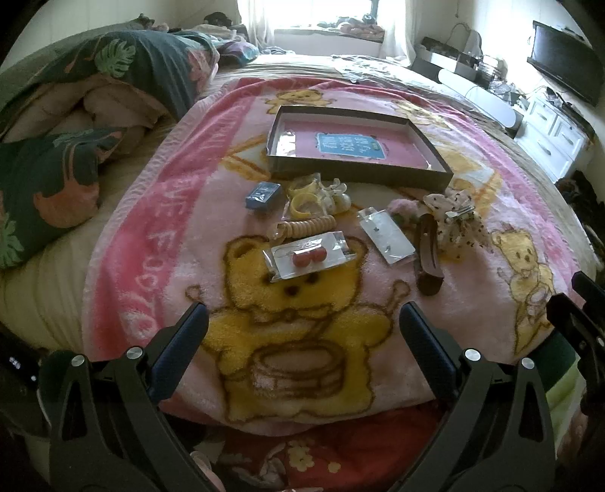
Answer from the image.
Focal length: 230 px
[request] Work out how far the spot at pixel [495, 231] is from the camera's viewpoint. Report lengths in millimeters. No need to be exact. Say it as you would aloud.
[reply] two hundred eighty-five millimetres
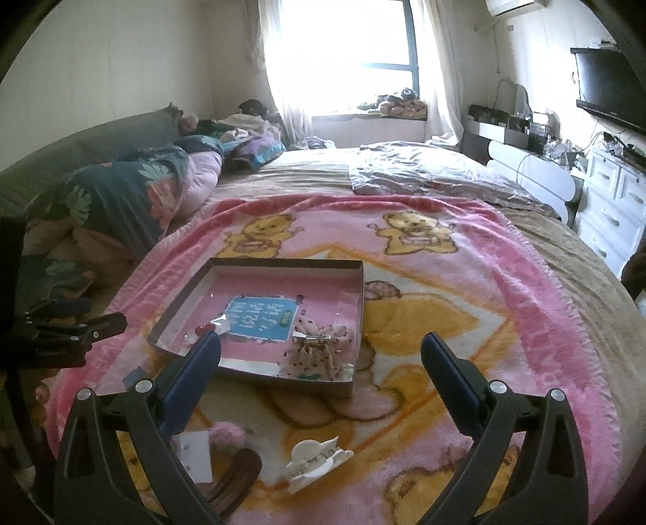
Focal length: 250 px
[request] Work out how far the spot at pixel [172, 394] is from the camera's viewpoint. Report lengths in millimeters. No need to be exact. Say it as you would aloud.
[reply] sixty-six millimetres
